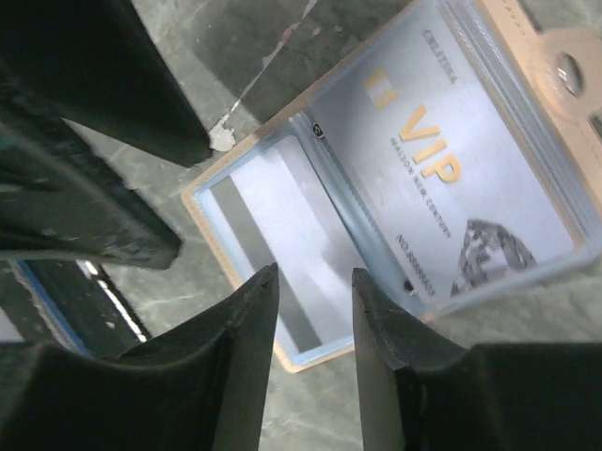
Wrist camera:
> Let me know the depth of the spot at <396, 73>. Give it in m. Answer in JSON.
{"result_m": 0.126}
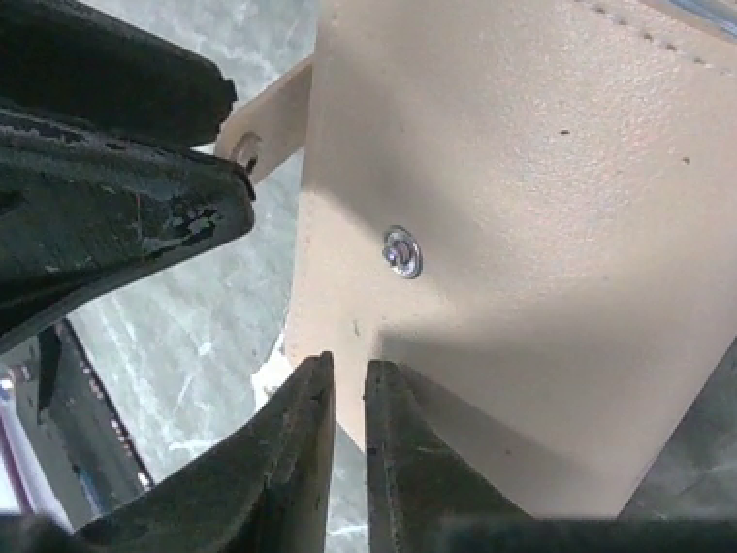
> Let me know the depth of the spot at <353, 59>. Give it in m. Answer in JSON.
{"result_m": 0.128}
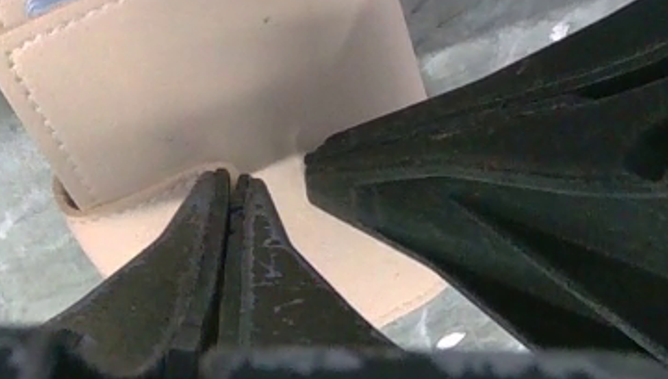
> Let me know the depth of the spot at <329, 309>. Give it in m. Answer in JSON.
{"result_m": 0.087}
